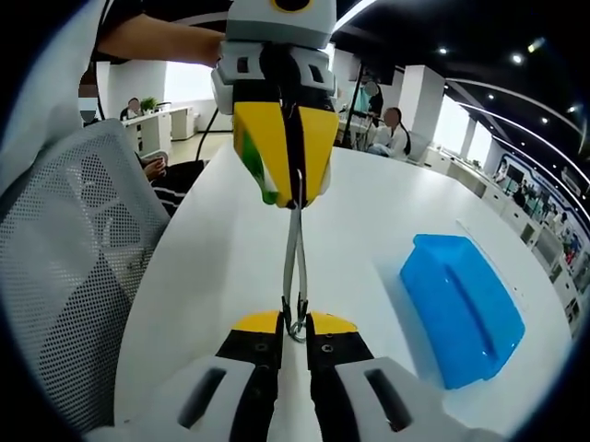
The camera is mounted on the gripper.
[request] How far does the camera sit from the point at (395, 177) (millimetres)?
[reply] 514
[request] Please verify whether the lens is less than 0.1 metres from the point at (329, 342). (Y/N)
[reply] Y
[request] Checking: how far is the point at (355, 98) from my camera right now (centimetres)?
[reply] 144.5
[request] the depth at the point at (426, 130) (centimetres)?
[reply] 309.2
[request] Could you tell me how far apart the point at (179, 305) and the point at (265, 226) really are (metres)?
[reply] 0.137
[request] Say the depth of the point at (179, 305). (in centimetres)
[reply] 13.2
